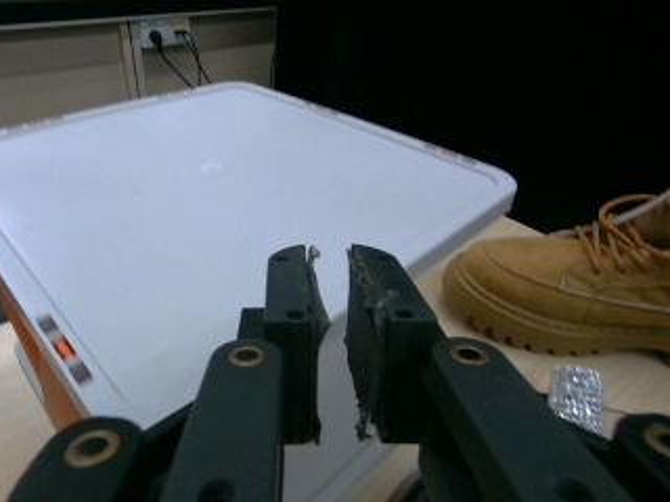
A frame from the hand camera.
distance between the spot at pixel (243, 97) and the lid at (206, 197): 6.3 inches.
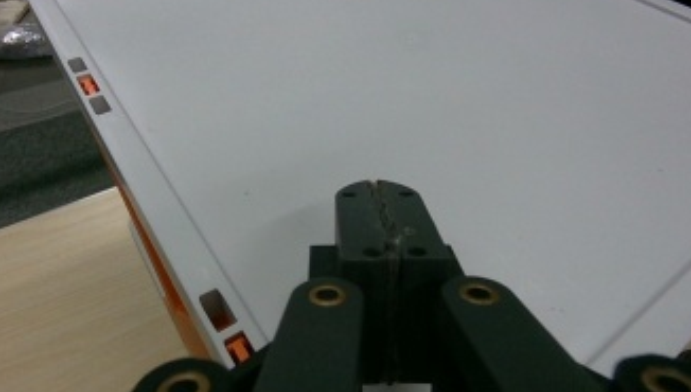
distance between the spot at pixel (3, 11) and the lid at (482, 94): 83.5 inches.
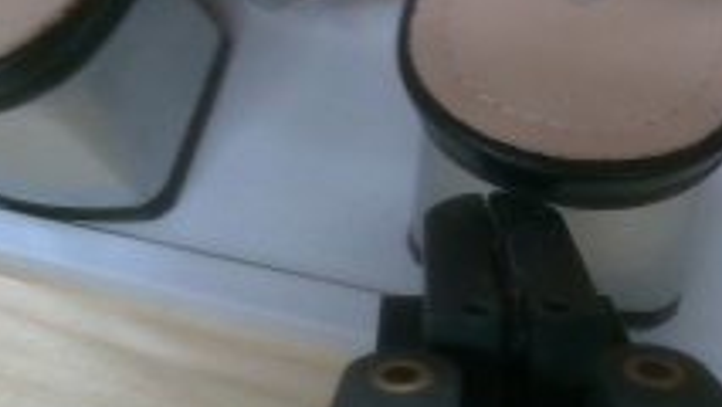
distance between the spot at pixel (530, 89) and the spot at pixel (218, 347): 3.6 inches.
